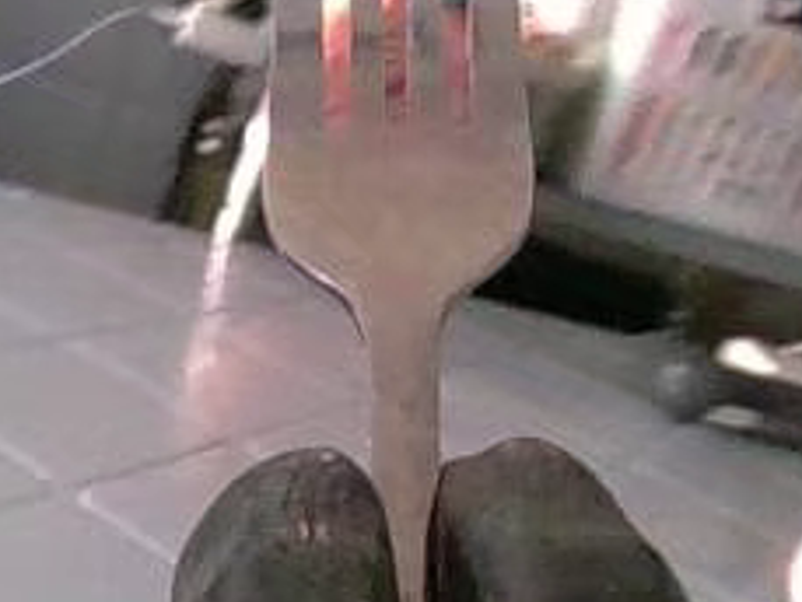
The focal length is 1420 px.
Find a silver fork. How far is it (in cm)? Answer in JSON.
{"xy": [404, 211], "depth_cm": 12.0}
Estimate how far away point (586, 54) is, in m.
0.96
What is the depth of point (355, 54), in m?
0.13
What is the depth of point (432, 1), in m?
0.13
